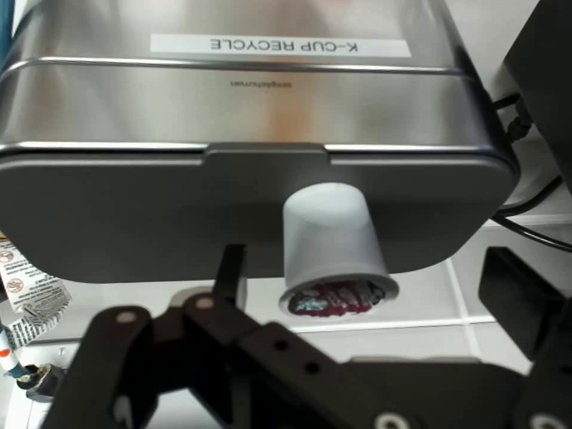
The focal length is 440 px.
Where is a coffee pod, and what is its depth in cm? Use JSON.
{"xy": [328, 238], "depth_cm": 16.9}
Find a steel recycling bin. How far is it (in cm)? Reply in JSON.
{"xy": [246, 112], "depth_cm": 17.7}
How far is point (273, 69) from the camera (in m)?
0.19
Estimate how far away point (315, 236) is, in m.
0.17
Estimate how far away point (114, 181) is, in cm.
17.3
